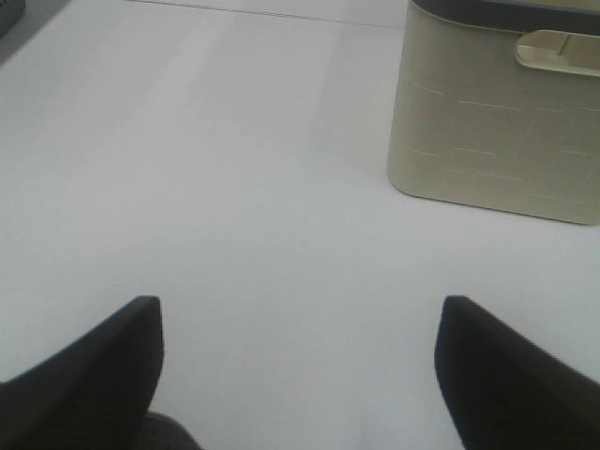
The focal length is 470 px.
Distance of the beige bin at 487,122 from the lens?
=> 370 mm.
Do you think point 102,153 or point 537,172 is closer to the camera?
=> Point 537,172 is the nearer one.
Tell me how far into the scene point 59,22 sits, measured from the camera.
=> Close to 656 mm.
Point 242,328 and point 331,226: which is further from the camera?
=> That's point 331,226.
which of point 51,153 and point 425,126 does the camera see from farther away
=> That's point 51,153.
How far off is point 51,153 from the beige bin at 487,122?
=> It's about 427 mm.
